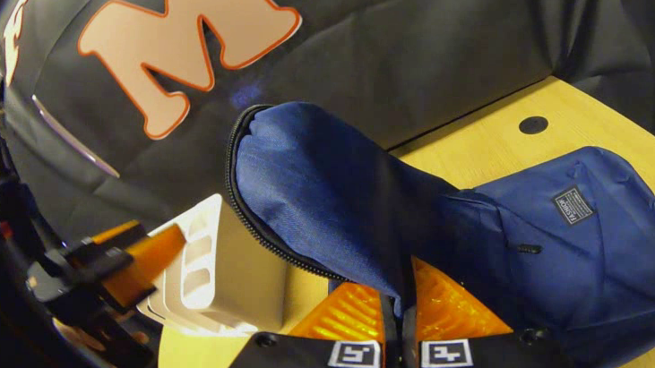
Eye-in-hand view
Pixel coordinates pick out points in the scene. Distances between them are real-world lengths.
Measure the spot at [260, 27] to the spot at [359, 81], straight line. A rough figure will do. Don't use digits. Nineteen centimetres
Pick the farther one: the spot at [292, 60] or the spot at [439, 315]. The spot at [292, 60]
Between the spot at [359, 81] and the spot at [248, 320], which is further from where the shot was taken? The spot at [359, 81]
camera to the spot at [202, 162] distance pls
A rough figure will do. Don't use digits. Fifty-two centimetres
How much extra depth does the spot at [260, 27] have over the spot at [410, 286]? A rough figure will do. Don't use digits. Twenty-five centimetres
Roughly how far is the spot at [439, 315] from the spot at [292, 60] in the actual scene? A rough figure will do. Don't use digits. Forty-two centimetres
